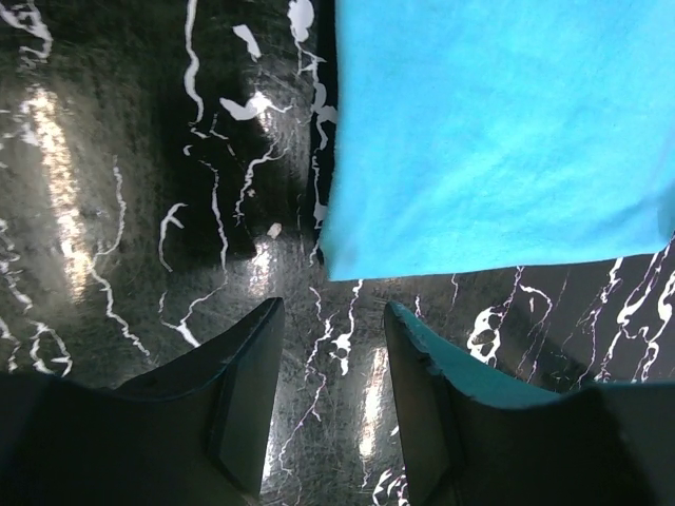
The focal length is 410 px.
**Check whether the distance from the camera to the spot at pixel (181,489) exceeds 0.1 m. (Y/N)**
N.

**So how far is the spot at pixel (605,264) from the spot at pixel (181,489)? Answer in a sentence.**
Measured in 3D, the distance from the spot at pixel (605,264) to the spot at pixel (181,489) is 0.273 m.

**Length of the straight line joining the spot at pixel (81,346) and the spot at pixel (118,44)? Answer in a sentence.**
The distance separating the spot at pixel (81,346) and the spot at pixel (118,44) is roughly 0.110 m.

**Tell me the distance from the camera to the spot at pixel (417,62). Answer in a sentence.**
From the viewpoint of this photo, the spot at pixel (417,62) is 0.146 m away.

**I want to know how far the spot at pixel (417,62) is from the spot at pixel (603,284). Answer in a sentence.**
The straight-line distance between the spot at pixel (417,62) and the spot at pixel (603,284) is 0.205 m.

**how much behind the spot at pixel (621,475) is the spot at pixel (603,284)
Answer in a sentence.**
Compared with the spot at pixel (621,475), the spot at pixel (603,284) is farther from the lens by 0.230 m.

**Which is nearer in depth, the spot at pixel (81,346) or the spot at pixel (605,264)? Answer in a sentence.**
The spot at pixel (81,346) and the spot at pixel (605,264) differ in depth, and the closer of them is the spot at pixel (81,346).

